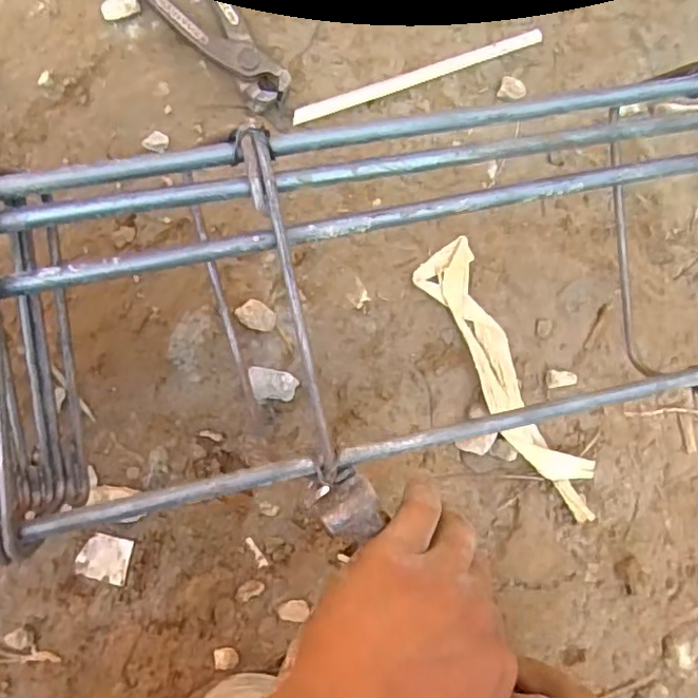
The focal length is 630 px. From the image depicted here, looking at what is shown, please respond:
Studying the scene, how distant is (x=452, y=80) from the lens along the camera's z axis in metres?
0.415

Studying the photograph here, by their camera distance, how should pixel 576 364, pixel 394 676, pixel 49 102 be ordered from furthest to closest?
1. pixel 576 364
2. pixel 49 102
3. pixel 394 676

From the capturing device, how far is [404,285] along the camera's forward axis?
40.4 cm

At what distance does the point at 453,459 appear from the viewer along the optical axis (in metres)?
0.409

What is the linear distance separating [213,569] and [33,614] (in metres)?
0.105

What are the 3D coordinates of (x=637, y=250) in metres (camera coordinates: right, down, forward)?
(0.202, -0.069, 0.440)

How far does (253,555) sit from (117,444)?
0.107m

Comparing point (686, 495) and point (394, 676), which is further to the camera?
point (686, 495)

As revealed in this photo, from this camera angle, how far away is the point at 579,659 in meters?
0.428

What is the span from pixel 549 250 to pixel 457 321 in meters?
0.083

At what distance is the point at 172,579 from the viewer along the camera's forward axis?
14.90 inches

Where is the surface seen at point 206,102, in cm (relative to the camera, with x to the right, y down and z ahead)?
(-8.7, -15.0, 38.3)

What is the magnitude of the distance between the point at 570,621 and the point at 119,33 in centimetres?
47.1

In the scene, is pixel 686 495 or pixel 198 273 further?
pixel 686 495

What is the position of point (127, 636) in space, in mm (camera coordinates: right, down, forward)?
(-134, 174, 380)

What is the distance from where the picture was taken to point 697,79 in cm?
26.0

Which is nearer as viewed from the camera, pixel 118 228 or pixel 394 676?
pixel 394 676

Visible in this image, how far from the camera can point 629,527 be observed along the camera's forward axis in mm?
432

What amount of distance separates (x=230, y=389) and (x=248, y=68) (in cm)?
19.2

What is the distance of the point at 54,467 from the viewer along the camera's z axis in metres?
0.292

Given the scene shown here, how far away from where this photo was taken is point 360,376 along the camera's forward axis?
400 millimetres

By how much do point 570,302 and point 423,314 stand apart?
103mm

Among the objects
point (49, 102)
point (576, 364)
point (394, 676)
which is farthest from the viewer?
point (576, 364)
